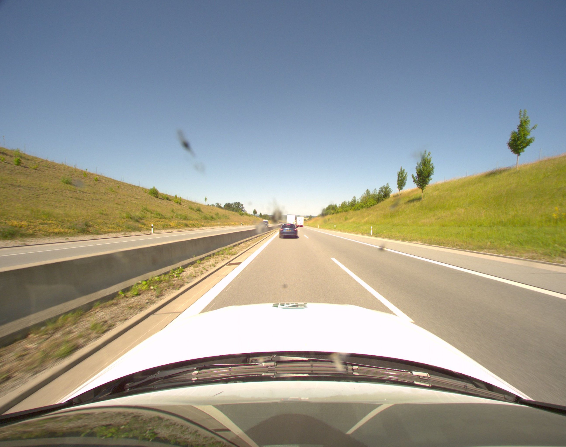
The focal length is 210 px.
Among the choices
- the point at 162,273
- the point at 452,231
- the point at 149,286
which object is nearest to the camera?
the point at 149,286

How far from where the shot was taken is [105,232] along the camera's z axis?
21.0 m

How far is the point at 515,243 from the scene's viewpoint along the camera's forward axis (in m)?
10.7

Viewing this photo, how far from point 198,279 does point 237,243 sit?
24.9ft

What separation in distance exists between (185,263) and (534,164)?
33.5 m

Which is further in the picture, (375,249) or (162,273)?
(375,249)

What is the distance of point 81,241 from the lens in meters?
16.6

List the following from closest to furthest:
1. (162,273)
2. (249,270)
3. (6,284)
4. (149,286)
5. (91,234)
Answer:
(6,284) → (149,286) → (162,273) → (249,270) → (91,234)

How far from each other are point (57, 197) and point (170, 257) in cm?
2828

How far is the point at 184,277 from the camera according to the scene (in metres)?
5.81

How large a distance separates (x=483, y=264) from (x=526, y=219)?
8413mm

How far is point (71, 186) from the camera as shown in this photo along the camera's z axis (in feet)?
93.8

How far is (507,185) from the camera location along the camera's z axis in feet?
63.5

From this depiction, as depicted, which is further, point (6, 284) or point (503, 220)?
point (503, 220)

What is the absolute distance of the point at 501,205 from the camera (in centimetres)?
1553

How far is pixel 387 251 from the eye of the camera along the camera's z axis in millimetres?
11175

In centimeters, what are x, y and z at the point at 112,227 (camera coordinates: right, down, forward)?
(-1887, 52, 2285)

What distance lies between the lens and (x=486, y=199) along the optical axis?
18575mm

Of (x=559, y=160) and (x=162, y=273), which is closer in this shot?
(x=162, y=273)

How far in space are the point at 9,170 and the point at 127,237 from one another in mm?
17270

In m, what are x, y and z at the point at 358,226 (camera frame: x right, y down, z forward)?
(13.33, 0.73, 39.43)

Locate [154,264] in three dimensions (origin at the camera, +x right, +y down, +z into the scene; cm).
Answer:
(-340, 108, 544)

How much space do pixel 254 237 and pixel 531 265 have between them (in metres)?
16.9
